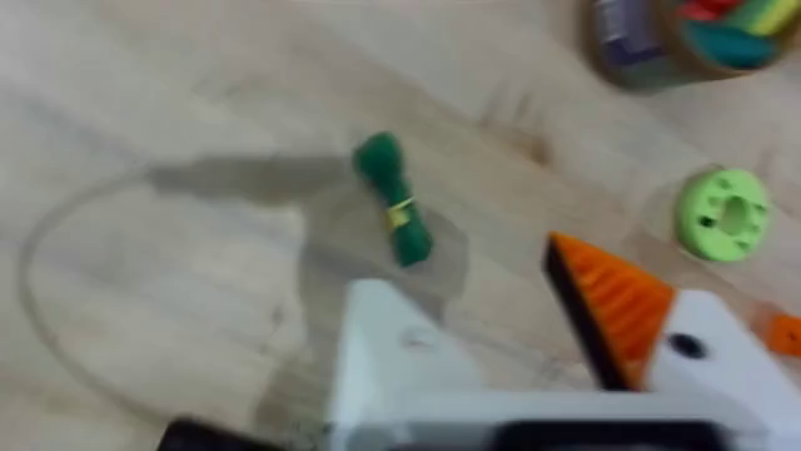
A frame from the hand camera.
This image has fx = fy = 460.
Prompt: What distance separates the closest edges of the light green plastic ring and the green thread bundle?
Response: 24.8 centimetres

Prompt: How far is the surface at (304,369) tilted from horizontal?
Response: 0°

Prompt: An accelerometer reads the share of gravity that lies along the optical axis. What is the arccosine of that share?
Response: 16°

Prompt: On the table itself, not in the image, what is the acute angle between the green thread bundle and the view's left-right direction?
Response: 66°

